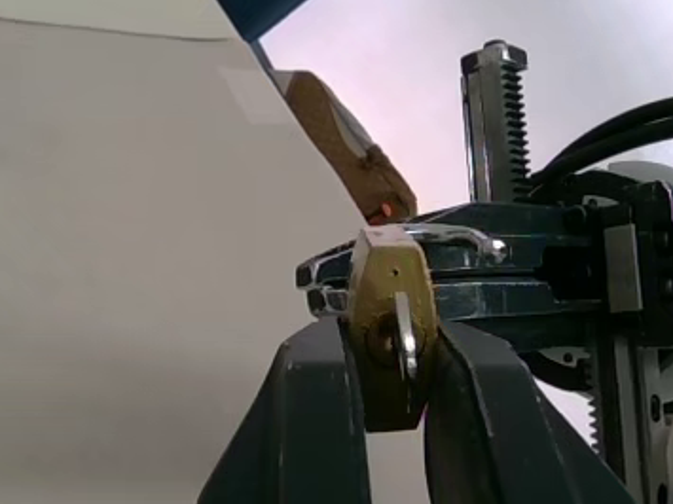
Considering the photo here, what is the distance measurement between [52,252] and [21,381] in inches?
2.84

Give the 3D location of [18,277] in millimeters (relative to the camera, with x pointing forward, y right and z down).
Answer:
(291, -126, 10)

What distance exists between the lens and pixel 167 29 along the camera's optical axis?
58.4 centimetres

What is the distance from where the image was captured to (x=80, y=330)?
0.30m

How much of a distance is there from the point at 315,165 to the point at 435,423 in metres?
0.61

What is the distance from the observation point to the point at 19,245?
303 millimetres

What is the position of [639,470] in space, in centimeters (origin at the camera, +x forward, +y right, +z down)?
(15.7, 6.5, 4.7)

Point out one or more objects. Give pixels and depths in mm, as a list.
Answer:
- padlock [385, 311]: 95 mm

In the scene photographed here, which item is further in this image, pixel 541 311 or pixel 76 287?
pixel 76 287

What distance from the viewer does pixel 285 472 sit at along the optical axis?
0.07 meters

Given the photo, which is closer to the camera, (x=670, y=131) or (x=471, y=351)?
(x=471, y=351)

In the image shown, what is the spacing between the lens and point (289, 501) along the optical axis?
2.45 inches

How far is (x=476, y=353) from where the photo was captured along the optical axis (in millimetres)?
84

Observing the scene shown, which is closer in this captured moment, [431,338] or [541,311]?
[431,338]

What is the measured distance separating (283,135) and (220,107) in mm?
95

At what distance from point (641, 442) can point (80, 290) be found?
23.9cm

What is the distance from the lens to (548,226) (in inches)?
6.36

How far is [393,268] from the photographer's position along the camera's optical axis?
0.317 ft
